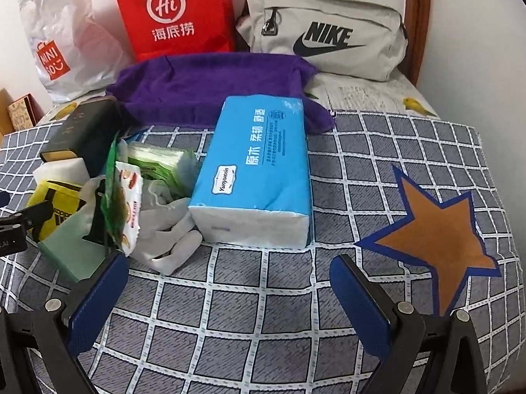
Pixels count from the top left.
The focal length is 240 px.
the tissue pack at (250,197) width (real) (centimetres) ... 8.4
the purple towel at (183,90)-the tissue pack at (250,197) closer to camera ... tissue pack
